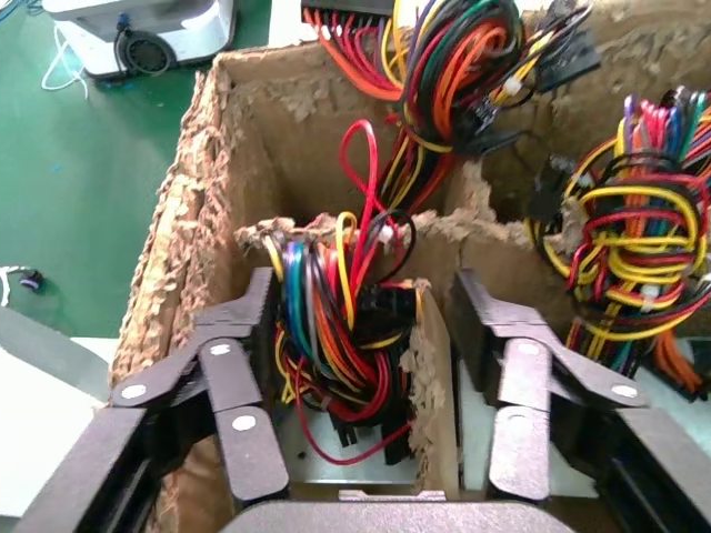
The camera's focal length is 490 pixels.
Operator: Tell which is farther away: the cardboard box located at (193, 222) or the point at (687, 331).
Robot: point at (687, 331)
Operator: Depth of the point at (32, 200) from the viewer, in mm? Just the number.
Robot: 1570
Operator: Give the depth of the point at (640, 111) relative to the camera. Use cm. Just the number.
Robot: 15.4
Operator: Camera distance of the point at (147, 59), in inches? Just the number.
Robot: 66.6
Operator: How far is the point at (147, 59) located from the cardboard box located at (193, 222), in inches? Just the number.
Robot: 71.1
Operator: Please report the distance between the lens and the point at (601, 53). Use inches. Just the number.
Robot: 8.4
